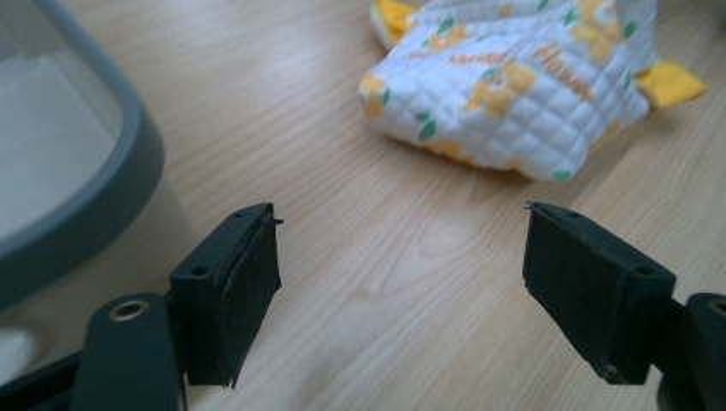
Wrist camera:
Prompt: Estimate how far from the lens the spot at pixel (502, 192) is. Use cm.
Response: roughly 19.7 cm

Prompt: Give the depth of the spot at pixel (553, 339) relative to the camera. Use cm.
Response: roughly 15.4 cm

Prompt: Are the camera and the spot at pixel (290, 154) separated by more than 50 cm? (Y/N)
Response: N

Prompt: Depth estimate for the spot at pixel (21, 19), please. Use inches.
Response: roughly 9.3 in

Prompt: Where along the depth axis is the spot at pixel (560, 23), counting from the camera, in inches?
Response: roughly 6.6 in

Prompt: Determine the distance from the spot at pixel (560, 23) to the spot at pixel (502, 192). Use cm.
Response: roughly 8.3 cm

